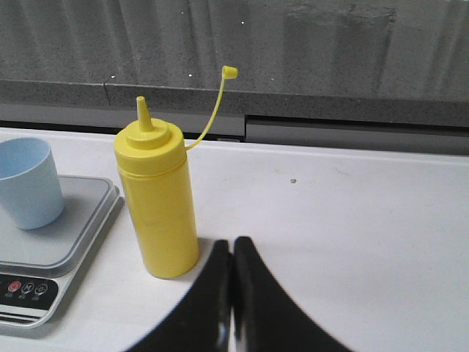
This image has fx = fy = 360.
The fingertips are 23.4 cm off the table.
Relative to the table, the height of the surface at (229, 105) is 7.1 cm.
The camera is 33.0 cm above the table.
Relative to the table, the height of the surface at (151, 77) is 9.3 cm.
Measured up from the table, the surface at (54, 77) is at 9.3 cm.
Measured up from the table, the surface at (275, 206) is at 0.0 cm.
